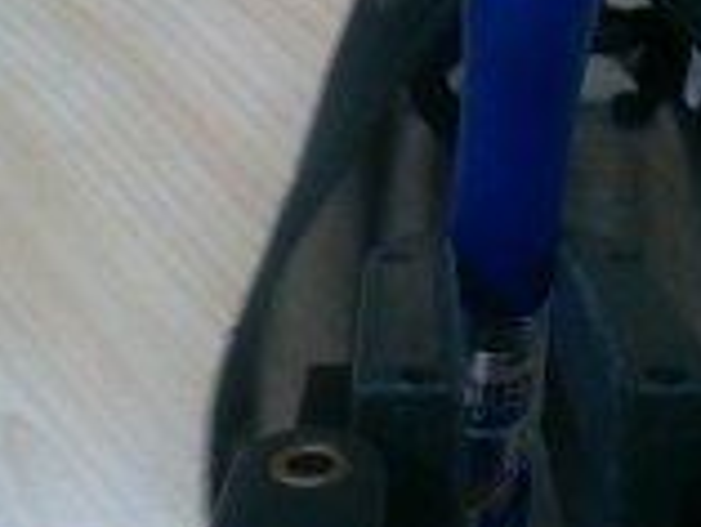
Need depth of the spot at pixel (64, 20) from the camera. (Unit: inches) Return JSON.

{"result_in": 10.9}

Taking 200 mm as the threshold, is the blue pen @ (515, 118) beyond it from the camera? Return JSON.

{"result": false}

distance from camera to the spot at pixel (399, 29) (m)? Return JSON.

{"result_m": 0.169}

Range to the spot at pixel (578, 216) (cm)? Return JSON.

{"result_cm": 22.0}

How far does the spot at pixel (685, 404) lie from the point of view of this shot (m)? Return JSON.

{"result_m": 0.075}

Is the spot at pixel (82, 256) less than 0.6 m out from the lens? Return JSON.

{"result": true}

